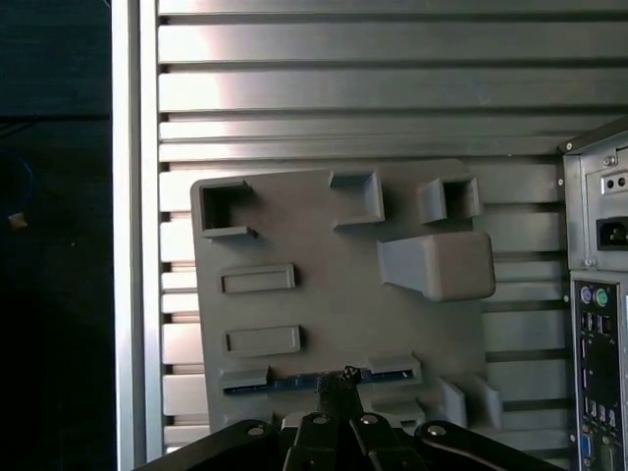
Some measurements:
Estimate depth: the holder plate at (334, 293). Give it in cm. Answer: I'd estimate 29.8 cm.
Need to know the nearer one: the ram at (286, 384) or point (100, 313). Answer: The ram at (286, 384) is nearer.
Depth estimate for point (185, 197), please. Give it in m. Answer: Close to 0.304 m.
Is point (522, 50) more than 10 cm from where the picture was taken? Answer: yes
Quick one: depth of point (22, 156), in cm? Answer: Estimated at 110.4 cm.
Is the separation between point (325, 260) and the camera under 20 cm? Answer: no
